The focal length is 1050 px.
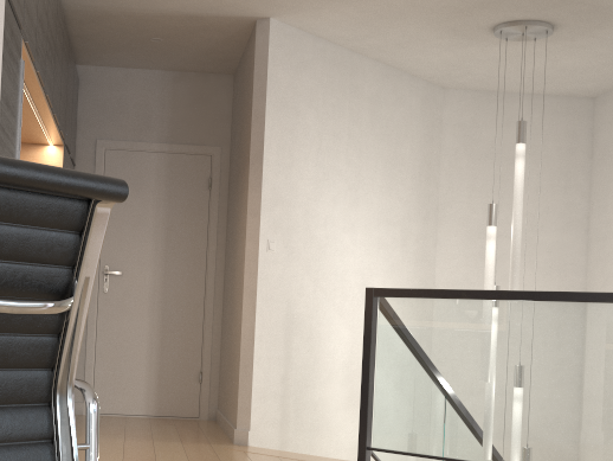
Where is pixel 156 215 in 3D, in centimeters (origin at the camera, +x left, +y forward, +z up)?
(116, 812, 12)

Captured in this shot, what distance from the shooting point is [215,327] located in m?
8.12

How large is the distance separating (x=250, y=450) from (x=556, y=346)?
200 centimetres

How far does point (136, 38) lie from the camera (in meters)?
7.31

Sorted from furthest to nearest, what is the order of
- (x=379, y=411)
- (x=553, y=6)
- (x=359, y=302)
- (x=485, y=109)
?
1. (x=485, y=109)
2. (x=359, y=302)
3. (x=553, y=6)
4. (x=379, y=411)

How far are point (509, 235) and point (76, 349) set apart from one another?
7.17m

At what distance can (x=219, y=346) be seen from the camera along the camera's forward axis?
812 centimetres

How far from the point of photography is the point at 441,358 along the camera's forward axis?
561cm

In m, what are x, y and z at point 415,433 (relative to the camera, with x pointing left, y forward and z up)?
(-0.59, 5.65, -1.09)

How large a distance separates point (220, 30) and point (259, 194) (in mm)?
1204

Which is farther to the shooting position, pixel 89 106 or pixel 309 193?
pixel 89 106

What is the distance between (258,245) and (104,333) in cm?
197

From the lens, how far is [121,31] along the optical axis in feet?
23.4

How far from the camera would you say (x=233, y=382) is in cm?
694

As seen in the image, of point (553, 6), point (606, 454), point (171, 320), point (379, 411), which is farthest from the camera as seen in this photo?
point (171, 320)

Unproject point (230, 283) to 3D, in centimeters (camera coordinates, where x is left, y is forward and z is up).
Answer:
(55, 761, -39)

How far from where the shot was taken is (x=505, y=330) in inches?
213

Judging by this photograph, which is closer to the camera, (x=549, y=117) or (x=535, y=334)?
(x=535, y=334)

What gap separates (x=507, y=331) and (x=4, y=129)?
9.20 feet

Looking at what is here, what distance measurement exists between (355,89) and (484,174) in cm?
158

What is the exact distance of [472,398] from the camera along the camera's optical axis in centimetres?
548

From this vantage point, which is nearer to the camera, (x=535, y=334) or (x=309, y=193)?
(x=535, y=334)

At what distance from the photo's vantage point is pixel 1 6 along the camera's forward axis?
361 centimetres
